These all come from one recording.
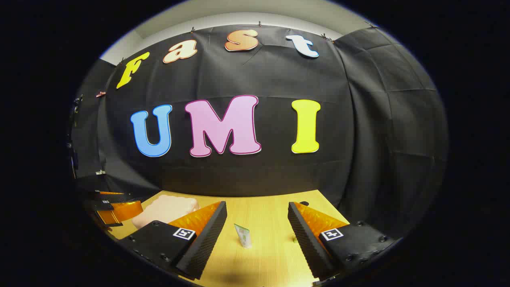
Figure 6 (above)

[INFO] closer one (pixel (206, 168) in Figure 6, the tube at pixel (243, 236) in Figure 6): tube at pixel (243, 236) in Figure 6
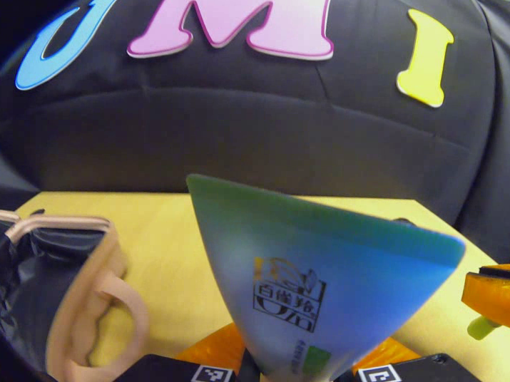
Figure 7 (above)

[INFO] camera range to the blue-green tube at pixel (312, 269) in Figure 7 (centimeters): 4
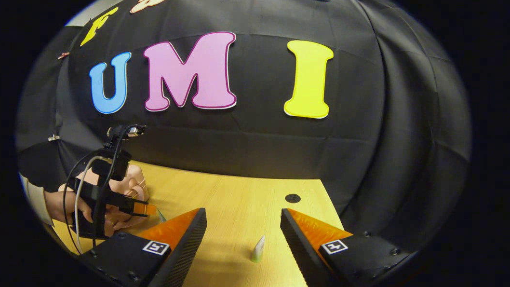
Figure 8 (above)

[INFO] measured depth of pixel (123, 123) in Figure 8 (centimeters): 51
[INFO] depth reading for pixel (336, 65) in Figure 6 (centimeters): 56
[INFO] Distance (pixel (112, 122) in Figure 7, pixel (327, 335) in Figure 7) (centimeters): 48
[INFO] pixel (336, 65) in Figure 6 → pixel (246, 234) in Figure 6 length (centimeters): 108
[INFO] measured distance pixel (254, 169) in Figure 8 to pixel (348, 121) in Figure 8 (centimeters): 42
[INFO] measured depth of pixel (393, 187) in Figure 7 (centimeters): 48
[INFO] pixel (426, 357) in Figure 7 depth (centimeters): 5
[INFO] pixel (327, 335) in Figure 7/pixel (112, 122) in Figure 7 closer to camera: pixel (327, 335) in Figure 7
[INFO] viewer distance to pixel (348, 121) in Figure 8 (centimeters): 49
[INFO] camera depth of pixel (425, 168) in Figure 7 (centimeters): 45
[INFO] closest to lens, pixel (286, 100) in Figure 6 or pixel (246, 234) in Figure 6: pixel (246, 234) in Figure 6
